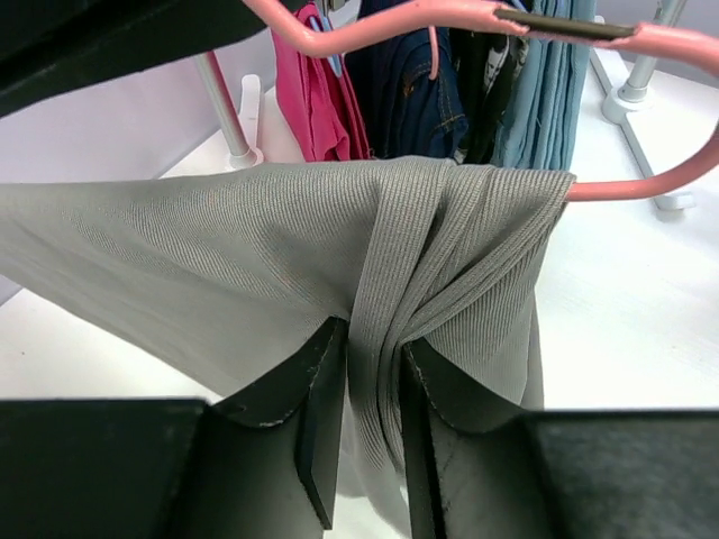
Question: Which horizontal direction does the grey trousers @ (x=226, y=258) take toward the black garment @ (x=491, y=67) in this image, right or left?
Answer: right

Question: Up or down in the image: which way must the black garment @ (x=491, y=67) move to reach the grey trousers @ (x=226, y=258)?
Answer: down

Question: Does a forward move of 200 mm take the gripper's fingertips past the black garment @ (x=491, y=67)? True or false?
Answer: false

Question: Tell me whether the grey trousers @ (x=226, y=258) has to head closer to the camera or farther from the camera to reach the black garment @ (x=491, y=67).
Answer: farther

